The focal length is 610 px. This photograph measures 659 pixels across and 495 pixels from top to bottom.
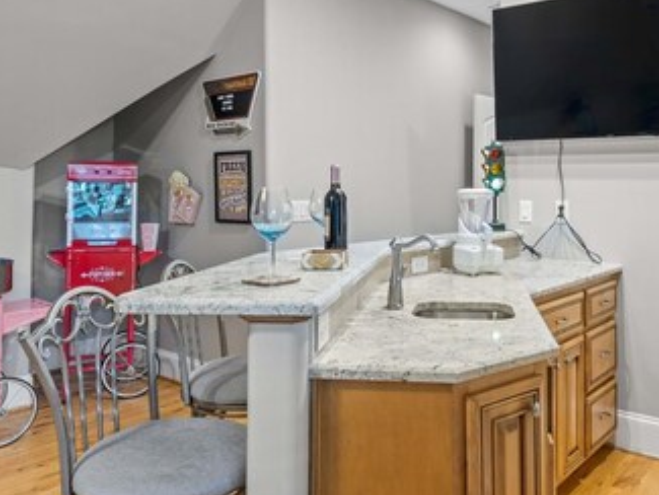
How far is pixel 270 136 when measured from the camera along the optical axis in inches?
143

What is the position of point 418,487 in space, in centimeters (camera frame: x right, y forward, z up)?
(22, 146, -56)

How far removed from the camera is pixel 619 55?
274 cm

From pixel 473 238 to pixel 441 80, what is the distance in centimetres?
257

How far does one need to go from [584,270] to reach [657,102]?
87 cm

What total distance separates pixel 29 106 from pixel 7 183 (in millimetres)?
601

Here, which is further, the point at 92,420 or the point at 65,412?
the point at 92,420

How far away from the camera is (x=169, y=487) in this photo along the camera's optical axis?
157 centimetres

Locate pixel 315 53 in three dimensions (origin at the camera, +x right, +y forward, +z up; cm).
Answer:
(-8, 387, 126)

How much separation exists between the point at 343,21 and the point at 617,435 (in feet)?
9.88

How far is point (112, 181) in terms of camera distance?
13.6ft

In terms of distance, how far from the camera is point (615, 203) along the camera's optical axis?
9.61 feet

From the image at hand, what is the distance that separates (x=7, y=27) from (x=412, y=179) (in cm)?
272

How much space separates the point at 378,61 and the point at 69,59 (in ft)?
6.45

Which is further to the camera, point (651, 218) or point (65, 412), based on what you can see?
point (651, 218)

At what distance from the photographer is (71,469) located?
169 centimetres

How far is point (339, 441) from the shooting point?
5.03ft

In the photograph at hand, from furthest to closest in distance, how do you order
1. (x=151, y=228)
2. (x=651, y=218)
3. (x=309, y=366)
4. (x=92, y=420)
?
(x=151, y=228) → (x=92, y=420) → (x=651, y=218) → (x=309, y=366)

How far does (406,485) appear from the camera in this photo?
1477 mm

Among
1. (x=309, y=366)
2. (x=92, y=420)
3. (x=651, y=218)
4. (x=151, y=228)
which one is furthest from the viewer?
(x=151, y=228)

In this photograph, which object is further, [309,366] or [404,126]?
[404,126]

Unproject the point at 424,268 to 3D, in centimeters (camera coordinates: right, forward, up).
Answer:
(45, 276, -9)

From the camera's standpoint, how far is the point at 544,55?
3.00 metres
